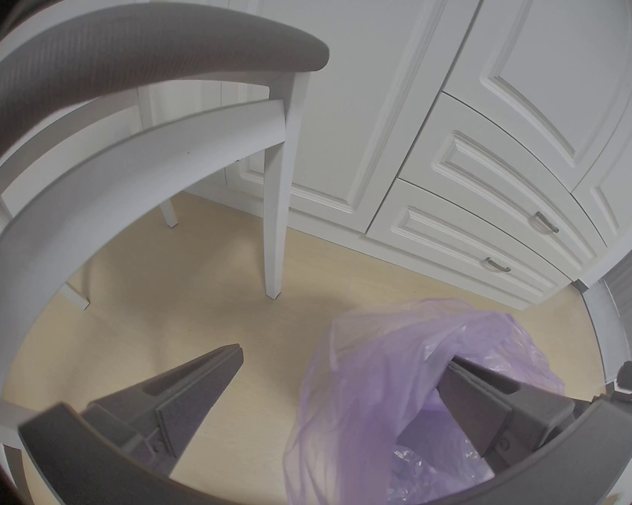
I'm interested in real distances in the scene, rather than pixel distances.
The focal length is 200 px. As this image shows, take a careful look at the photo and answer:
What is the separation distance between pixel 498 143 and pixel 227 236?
2.155 ft

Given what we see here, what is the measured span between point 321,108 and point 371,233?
12.37 inches

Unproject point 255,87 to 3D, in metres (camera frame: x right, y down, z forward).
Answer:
(-0.121, -0.317, 0.303)

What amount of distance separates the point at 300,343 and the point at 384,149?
423 mm

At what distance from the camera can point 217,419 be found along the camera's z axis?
10.47 inches

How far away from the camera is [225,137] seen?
11.1 cm

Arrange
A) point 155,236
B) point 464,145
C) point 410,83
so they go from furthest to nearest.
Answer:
point 155,236
point 464,145
point 410,83

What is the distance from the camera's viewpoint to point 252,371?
33.6 cm

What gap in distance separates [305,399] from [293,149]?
1.314 feet

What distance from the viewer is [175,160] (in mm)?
88

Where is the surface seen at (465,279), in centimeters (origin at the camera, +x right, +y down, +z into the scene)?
(47.7, 8.8, 52.3)

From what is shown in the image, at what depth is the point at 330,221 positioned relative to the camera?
51.5cm

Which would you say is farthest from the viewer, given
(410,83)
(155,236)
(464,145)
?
(155,236)

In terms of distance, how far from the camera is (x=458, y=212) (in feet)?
1.23

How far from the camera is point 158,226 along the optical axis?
0.48 meters

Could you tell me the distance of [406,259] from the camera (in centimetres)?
53.6

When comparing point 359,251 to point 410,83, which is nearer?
point 410,83

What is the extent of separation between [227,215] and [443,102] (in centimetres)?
59.5

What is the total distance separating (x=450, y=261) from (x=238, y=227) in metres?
0.61

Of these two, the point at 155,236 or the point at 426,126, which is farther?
the point at 155,236

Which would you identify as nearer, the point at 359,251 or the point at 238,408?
the point at 238,408

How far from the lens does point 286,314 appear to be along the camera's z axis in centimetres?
42.3

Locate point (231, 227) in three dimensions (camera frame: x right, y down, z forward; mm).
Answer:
(-242, -72, 540)
